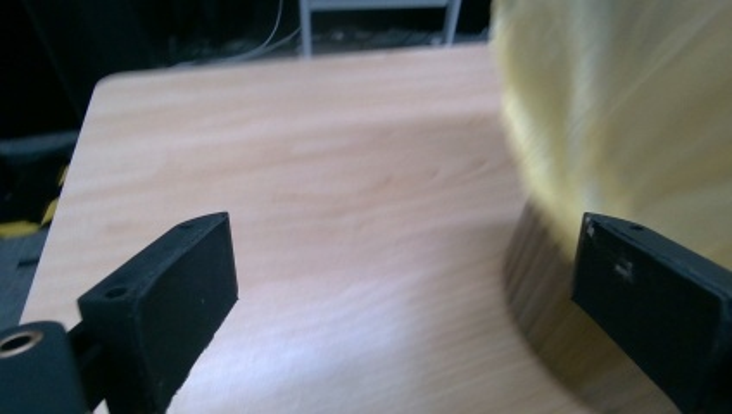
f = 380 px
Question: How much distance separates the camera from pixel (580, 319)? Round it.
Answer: 7 in.

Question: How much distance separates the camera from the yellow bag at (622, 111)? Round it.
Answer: 5 in.

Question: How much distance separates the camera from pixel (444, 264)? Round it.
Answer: 10 in.

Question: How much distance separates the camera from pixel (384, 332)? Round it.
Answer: 9 in.

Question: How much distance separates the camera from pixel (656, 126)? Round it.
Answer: 4 in.

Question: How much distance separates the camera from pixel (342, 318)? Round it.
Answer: 9 in.

